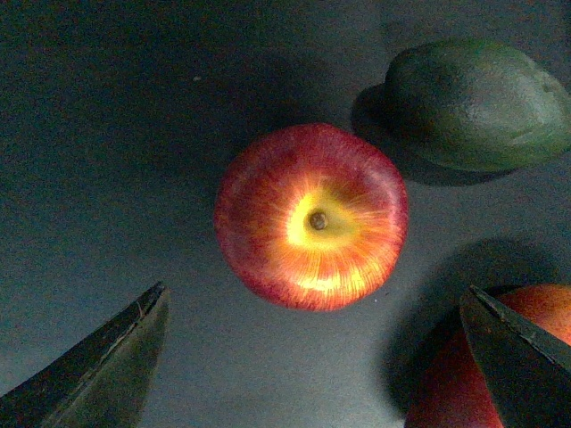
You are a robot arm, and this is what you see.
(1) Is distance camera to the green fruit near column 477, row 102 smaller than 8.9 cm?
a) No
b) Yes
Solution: a
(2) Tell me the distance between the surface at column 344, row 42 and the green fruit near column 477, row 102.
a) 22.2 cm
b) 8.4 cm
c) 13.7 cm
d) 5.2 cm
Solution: b
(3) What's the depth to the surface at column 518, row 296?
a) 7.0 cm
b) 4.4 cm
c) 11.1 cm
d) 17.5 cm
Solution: d
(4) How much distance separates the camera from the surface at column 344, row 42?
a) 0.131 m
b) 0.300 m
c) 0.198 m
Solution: c
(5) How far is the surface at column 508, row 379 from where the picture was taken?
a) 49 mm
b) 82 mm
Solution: b
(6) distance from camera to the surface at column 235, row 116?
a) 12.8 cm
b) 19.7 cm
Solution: b
